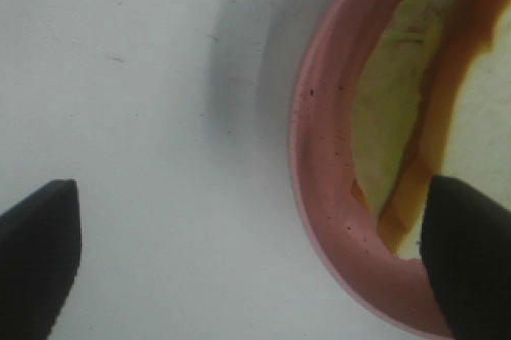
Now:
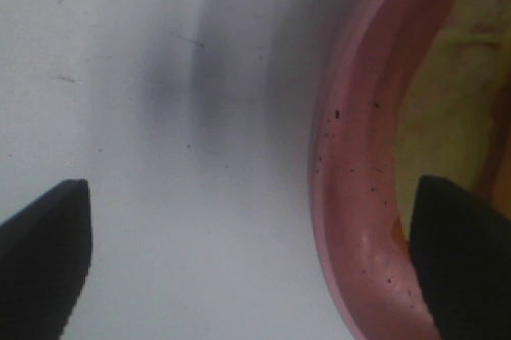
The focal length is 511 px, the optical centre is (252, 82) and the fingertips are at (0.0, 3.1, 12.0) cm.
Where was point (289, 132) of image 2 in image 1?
[276, 108]
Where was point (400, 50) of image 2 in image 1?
[357, 44]
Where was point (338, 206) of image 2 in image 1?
[311, 165]
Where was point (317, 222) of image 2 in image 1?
[293, 176]
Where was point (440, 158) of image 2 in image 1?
[383, 123]
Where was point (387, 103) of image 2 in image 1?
[348, 87]
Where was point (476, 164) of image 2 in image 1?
[408, 126]
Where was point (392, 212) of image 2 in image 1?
[351, 173]
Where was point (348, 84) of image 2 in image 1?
[320, 70]
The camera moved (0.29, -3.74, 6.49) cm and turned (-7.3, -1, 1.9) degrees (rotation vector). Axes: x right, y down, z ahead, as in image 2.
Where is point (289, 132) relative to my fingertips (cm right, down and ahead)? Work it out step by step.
Match in image 1: (276, 108)
Lens distortion: small
With the camera's turn undone = (276, 108) rotated by (7.3, 1, -1.9) degrees = (285, 42)
Disparity in y = 42 - 132 = -90 px
Pixels from centre = 42 - 82 = -40 px
Depth = (focal length * move down - pixels from centre * move ahead) / disparity = (511 * (-3.74) - (-40) * 6.49) / (-90) = (-1911.14 - (-259.6)) / (-90) = -1651.54 / (-90) = 18.4 cm
Right of the camera = (x - centre x) * depth / focal length = (289 - 252) * 18.4 / 511 = 1.3 cm
Down from the camera = (y - centre y) * depth / focal length = (132 - 82) * 18.4 / 511 = 1.8 cm
Offset = (right, down, depth) - fingertips = (1.3, 1.8, 18.4) - (0.0, 3.1, 12.0) = (1.3, -1.3, 6.4) cm
Between the fingers? no
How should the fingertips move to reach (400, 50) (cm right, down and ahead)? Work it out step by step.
Match in image 1: (357, 44)
Lens distortion: small
With the camera's turn undone = (357, 44) rotated by (7.3, 1, -1.9) degrees = (366, -26)
Disparity in y = -26 - 50 = -76 px
Pixels from centre = -26 - 82 = -108 px
Depth = (focal length * move down - pixels from centre * move ahead) / disparity = (511 * (-3.74) - (-108) * 6.49) / (-76) = (-1911.14 - (-700.92)) / (-76) = -1210.22 / (-76) = 15.9 cm
Right of the camera = (x - centre x) * depth / focal length = (400 - 252) * 15.9 / 511 = 4.6 cm
Down from the camera = (y - centre y) * depth / focal length = (50 - 82) * 15.9 / 511 = -1.0 cm
Offset = (right, down, depth) - fingertips = (4.6, -1.0, 15.9) - (0.0, 3.1, 12.0) = (4.6, -4.1, 3.9) cm
Between the fingers? no
